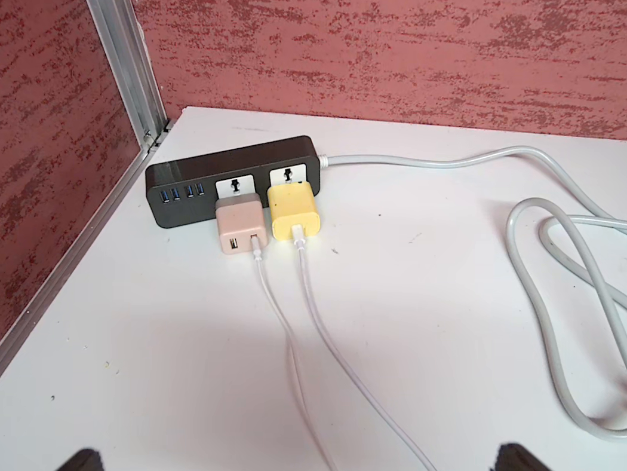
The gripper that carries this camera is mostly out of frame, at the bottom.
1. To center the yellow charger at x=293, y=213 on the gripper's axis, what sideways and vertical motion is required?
left by 0.5 cm, then down by 5.1 cm
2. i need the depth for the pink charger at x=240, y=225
34.1 cm
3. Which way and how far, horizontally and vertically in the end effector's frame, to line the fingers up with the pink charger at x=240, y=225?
left by 5.0 cm, then down by 5.8 cm
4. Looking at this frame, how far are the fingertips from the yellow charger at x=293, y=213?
26.2 cm
